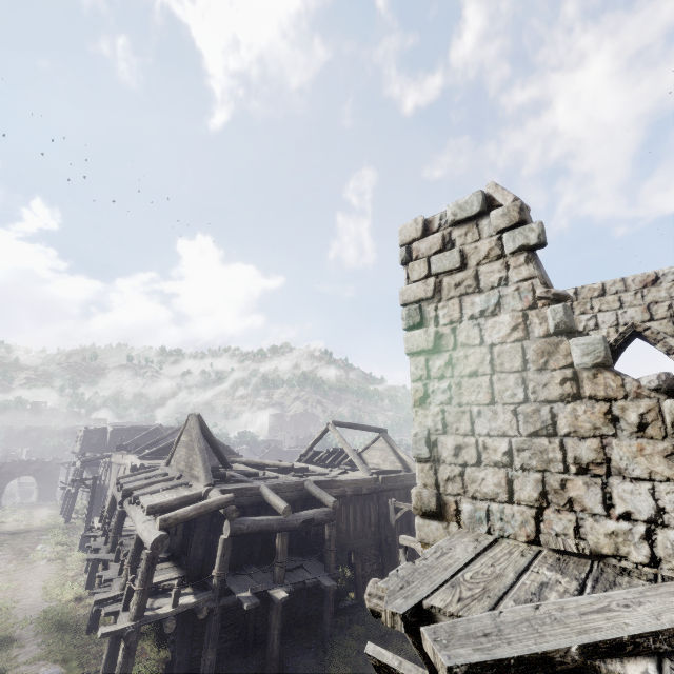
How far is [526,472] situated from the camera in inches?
167

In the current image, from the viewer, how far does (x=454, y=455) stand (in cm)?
486

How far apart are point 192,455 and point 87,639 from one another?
768 cm

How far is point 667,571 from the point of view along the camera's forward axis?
330cm

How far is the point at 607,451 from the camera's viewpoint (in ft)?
12.3

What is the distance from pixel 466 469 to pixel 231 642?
1401 centimetres

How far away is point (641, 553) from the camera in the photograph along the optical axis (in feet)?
11.3

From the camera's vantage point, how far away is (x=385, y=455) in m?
25.0

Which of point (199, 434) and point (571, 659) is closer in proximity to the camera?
point (571, 659)

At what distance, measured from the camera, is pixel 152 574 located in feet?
34.2

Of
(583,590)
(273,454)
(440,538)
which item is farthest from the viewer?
(273,454)

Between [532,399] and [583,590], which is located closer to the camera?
[583,590]

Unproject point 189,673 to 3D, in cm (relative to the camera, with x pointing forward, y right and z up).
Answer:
(1175, -516, -1173)

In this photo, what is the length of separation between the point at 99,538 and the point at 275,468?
385 inches

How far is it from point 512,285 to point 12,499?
75.9 meters

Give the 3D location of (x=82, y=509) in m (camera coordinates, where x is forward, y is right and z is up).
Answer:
(33.12, -25.00, -16.92)

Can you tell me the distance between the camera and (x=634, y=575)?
3295 mm

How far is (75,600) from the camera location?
16.7 metres

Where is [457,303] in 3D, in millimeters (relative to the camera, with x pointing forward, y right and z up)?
(5258, 1881, 518)

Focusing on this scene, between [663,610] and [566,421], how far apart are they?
1.94 m

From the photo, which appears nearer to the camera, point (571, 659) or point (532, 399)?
point (571, 659)

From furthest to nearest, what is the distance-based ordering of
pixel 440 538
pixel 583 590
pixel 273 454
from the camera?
pixel 273 454
pixel 440 538
pixel 583 590

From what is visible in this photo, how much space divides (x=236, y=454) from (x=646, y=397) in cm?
3219
